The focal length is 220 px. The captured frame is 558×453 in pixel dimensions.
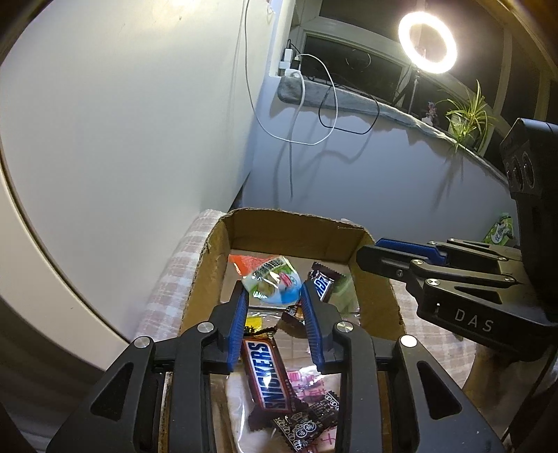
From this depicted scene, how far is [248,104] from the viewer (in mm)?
432

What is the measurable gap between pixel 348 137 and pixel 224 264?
1.811 feet

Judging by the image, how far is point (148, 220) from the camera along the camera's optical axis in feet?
0.62

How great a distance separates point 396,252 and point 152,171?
8.44 inches

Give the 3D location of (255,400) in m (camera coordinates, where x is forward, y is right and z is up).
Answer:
(0.104, -0.012, -0.107)

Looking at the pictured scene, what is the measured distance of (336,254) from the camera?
263 mm

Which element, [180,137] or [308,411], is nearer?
[308,411]

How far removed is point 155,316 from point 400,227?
85.0 cm

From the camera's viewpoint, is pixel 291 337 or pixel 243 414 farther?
pixel 291 337

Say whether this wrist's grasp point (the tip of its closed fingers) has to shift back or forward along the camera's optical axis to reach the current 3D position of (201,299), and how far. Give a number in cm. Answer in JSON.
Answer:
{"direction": "forward", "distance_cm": 3.2}

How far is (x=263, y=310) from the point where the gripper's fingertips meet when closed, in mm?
89

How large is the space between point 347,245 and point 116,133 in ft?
0.86

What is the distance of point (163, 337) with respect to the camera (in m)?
0.17

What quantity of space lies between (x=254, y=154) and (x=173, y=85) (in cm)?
52.5

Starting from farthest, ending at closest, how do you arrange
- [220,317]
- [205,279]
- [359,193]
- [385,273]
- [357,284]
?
1. [359,193]
2. [357,284]
3. [205,279]
4. [385,273]
5. [220,317]

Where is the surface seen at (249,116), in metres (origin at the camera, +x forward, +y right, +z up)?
(0.476, -0.063, 0.285)

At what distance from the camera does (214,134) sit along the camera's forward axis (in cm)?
30.6

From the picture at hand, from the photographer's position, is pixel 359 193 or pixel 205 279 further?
pixel 359 193

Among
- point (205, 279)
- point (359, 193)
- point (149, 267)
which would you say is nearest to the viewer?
point (205, 279)

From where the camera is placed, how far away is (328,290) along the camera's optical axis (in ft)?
0.69

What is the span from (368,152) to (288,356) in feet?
2.05

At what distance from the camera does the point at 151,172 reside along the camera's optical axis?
0.17 metres

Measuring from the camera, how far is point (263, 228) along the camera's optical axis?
0.24 meters

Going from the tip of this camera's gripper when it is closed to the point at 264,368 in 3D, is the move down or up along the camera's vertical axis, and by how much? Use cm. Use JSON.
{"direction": "down", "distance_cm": 5.6}

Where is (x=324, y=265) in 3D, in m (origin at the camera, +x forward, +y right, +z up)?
(0.264, 0.063, -0.042)

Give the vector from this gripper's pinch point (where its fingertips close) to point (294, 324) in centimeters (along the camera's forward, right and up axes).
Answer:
(5.6, 1.9, -5.2)

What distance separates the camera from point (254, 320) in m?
0.19
